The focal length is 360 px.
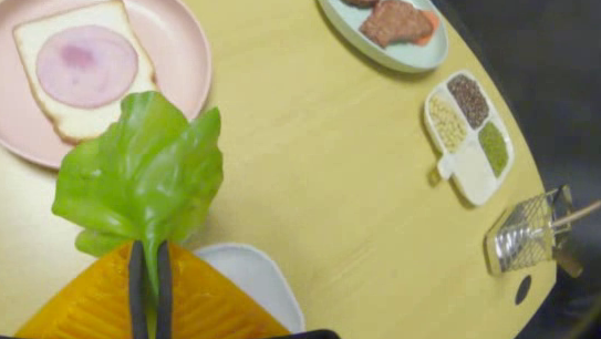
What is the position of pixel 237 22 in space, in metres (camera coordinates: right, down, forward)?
(-0.057, -0.169, 0.337)

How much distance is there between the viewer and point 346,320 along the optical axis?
0.998ft

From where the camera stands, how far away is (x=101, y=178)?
13.9 cm

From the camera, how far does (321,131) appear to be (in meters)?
0.340

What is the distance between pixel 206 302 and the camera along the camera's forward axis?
0.105m

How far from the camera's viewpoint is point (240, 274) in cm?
26.0

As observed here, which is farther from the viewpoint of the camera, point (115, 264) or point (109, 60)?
point (109, 60)

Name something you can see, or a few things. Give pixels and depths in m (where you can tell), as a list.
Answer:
- yellow table [325, 158]: 0.334 m
- small wire basket [529, 233]
- leafy greens [143, 173]: 0.139 m
- white tray [265, 280]: 0.270 m

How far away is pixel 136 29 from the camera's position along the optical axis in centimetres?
26.8

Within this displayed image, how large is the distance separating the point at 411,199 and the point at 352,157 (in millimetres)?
86

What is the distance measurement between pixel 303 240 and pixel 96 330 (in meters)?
0.230

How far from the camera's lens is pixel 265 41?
34.3 cm

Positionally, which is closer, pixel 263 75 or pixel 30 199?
pixel 30 199

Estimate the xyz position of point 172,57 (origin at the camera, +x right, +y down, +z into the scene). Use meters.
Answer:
(-0.105, -0.108, 0.275)

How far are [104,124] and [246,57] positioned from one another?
0.162 meters

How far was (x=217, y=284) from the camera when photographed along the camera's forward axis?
0.117 meters

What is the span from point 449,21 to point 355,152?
39.1 cm

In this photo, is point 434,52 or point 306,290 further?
point 434,52
